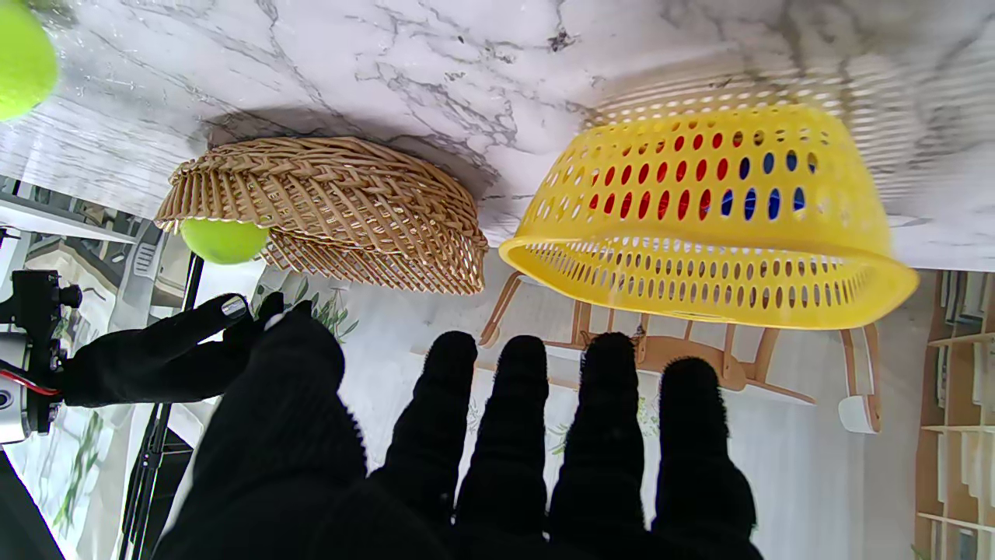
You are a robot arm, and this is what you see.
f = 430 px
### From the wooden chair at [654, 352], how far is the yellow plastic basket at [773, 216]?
541 mm

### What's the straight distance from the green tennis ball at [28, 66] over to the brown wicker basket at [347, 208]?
155 mm

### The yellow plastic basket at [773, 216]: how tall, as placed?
70 mm

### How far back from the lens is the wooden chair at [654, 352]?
644 mm

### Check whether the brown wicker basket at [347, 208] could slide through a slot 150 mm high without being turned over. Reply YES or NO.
YES

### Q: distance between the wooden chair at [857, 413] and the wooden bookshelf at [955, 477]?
127 mm

